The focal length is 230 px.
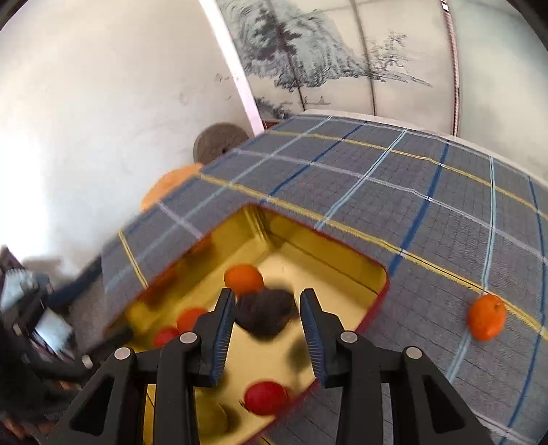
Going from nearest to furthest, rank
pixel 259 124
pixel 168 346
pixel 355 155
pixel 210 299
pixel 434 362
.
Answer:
pixel 168 346 < pixel 434 362 < pixel 210 299 < pixel 355 155 < pixel 259 124

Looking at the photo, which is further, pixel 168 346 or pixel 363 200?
pixel 363 200

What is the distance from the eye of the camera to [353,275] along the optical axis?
0.640 feet

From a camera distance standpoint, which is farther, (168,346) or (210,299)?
(210,299)

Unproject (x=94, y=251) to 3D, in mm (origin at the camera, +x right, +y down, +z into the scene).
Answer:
(-1354, 196, 1287)

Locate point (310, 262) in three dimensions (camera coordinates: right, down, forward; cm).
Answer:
(3.9, 4.2, 23.2)

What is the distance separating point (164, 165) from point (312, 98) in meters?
1.11

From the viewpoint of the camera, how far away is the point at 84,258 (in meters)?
1.24

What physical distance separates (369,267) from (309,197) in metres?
0.17

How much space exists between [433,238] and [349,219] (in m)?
0.11

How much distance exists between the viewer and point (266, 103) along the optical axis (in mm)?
1521

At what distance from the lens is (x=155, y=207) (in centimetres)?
43.3

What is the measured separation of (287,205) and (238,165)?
19.4cm

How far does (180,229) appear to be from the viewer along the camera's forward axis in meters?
0.34

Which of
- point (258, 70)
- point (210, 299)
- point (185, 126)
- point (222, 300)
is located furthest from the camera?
point (185, 126)

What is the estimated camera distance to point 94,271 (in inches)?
51.48

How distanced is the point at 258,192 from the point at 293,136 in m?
0.22

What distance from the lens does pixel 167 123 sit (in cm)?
134.7

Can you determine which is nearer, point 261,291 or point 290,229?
point 261,291

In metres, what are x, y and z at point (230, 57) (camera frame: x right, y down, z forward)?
(-0.317, -1.269, 1.361)

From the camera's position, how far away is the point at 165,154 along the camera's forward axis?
4.689 feet

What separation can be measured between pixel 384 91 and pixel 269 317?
1072 mm

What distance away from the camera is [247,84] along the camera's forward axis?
1.49m
